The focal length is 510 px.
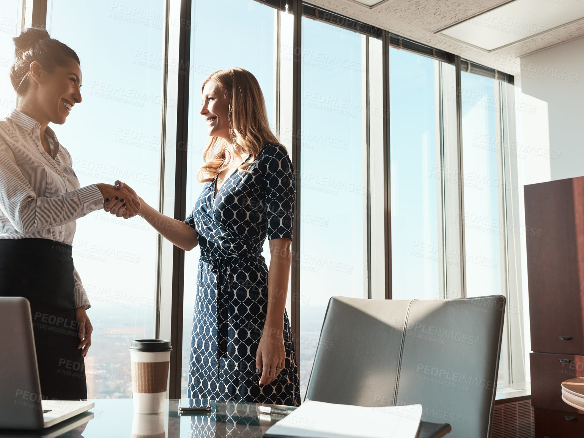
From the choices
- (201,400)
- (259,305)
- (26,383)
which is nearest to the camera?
(26,383)

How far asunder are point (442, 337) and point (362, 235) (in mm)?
2342

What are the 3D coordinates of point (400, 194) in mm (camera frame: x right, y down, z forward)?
(787, -175, 3717)

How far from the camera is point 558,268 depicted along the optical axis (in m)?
3.41

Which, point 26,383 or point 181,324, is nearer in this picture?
point 26,383

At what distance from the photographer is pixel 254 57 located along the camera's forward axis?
10.0ft

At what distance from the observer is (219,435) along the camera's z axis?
825 mm

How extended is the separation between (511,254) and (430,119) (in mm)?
1377

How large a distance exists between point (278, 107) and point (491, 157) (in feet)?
6.94

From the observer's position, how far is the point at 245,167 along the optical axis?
1.66m

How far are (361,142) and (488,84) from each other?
163 centimetres

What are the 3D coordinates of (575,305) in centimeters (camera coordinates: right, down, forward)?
(182, 55, 329)

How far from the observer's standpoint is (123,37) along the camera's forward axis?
2566mm

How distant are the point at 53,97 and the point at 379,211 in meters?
2.36

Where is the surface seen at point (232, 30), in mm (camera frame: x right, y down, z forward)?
(-345, -1095, 2965)

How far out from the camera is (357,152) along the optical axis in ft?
11.5

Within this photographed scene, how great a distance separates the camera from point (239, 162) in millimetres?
1739

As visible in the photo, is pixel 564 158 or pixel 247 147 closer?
pixel 247 147

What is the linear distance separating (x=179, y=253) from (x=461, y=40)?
268 centimetres

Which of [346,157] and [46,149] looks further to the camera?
[346,157]

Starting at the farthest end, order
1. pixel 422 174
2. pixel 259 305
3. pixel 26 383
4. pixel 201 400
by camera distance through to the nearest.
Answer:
pixel 422 174, pixel 259 305, pixel 201 400, pixel 26 383

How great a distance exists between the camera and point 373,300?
1342 mm

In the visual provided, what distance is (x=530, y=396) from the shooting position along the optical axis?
355 cm
